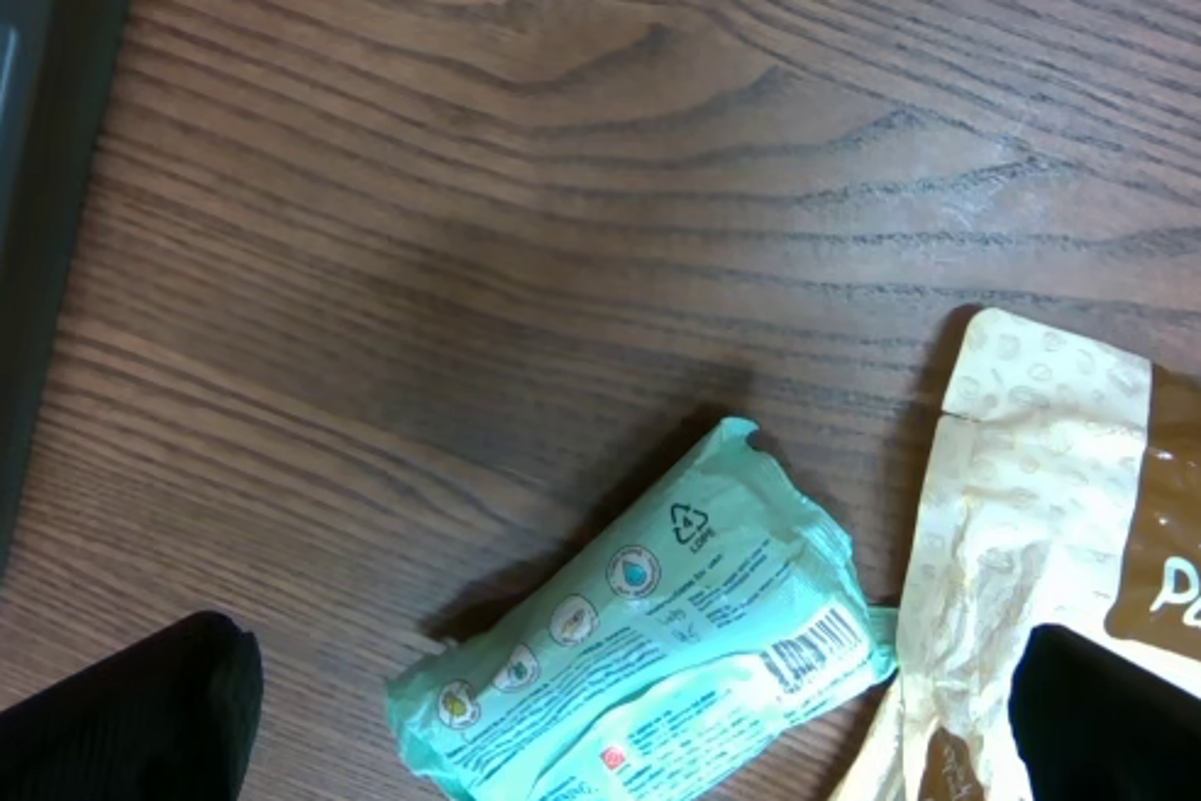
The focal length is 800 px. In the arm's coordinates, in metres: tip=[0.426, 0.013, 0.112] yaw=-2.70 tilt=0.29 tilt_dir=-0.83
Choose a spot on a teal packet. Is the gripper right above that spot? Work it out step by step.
Teal packet: pixel (701, 633)
Spot straight below the gripper: (661, 428)
Gap right in the image ≈ 0.012 m
Gap up in the image ≈ -0.045 m
Image right, in the arm's axes = (cos(yaw), sin(yaw)) = (cos(-2.70), sin(-2.70)) = (-0.904, -0.427)
Image up, in the arm's axes = (-sin(yaw), cos(yaw)) = (0.427, -0.904)
Move = gap right × image right + gap up × image up = 0.012 × (-0.904, -0.427) + (-0.045) × (0.427, -0.904) = (-0.030, 0.036) m
Target = tip + move = (0.426, 0.013) + (-0.030, 0.036) = (0.396, 0.049) m
Distance to move = √((-0.030)² + 0.036²) = 0.047 m
Lined up (within 0.02 m)? 0.047 ≥ 0.02, so no
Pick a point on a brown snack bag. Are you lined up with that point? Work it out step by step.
Brown snack bag: pixel (1150, 516)
Spot straight below the gripper: (661, 428)
Gap right in the image ≈ 0.110 m
Gap up in the image ≈ -0.009 m
Image right, in the arm's axes = (cos(yaw), sin(yaw)) = (cos(-2.70), sin(-2.70)) = (-0.904, -0.427)
Image up, in the arm's axes = (-sin(yaw), cos(yaw)) = (0.427, -0.904)
Move = gap right × image right + gap up × image up = 0.110 × (-0.904, -0.427) + (-0.009) × (0.427, -0.904) = (-0.103, -0.039) m
Target = tip + move = (0.426, 0.013) + (-0.103, -0.039) = (0.323, -0.026) m
Distance to move = √((-0.103)² + (-0.039)²) = 0.110 m
Lined up (within 0.02 m)? 0.110 ≥ 0.02, so no
